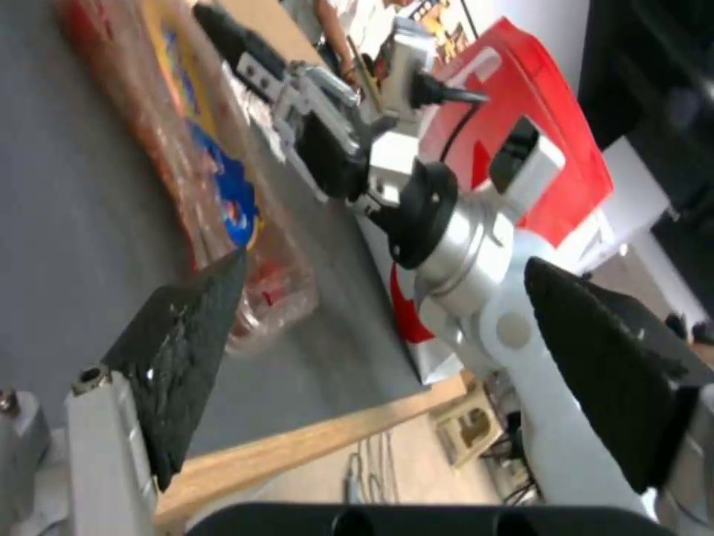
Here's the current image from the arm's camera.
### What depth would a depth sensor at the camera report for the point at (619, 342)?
Around 8.4 cm.

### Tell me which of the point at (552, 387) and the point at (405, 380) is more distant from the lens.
The point at (405, 380).

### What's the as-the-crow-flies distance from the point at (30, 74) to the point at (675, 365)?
Around 25.7 cm.

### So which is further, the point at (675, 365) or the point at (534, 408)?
The point at (534, 408).

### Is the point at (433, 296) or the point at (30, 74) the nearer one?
The point at (30, 74).

